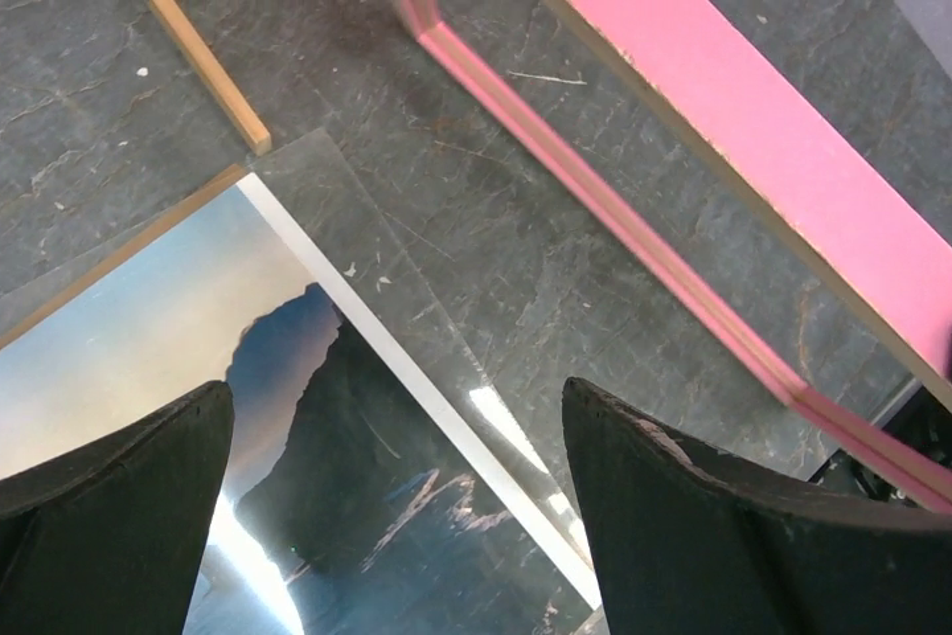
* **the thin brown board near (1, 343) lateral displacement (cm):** 24.8 to the left
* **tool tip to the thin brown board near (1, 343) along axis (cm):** 13.6
